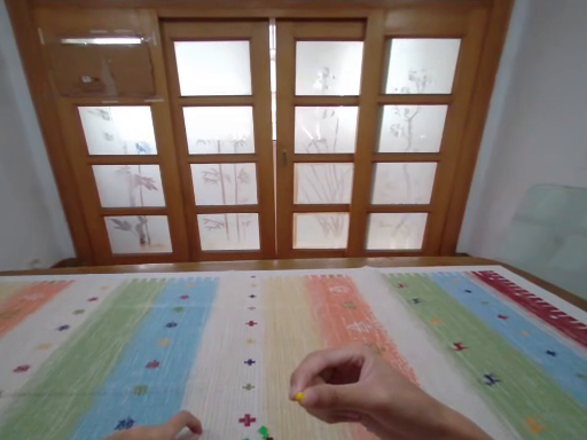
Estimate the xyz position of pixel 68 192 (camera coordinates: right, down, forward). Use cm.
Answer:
(-148.7, -24.6, 229.0)

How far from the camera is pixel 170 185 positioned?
2.268m

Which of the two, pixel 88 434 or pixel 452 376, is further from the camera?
pixel 452 376

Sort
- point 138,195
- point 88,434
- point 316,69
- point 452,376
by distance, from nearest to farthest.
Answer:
point 88,434 < point 452,376 < point 316,69 < point 138,195

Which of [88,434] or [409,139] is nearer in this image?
[88,434]

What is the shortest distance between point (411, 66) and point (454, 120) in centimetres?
50.1

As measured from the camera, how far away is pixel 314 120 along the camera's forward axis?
7.210 ft

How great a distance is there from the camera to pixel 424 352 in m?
0.582

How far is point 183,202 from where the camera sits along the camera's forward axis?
7.640 feet

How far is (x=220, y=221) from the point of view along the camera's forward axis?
248.8cm

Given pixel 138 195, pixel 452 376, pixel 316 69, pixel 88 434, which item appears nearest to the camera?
pixel 88 434

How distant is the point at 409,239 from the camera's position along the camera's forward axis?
2713mm

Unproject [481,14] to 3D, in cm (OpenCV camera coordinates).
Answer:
(96.0, -140.0, 193.6)

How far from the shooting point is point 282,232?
2557 millimetres

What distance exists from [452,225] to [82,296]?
2449 millimetres

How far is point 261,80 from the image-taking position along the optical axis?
209.1cm

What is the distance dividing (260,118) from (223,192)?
25.78 inches

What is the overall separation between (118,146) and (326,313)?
2079 millimetres

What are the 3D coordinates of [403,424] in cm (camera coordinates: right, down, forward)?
(7.6, 18.9, 24.6)

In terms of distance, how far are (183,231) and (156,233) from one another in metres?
0.200

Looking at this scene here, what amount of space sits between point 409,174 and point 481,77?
791 millimetres

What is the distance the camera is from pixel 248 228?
8.439 ft
